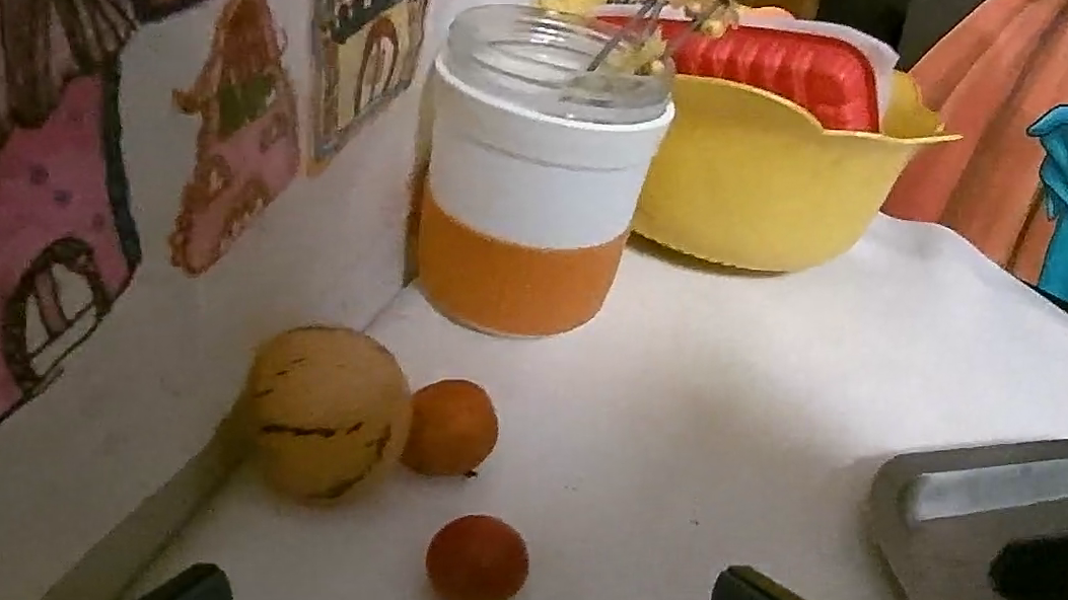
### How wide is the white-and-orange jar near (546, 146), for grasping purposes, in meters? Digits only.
0.075

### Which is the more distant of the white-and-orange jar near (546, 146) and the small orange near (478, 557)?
white-and-orange jar

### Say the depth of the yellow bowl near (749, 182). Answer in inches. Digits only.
11.4

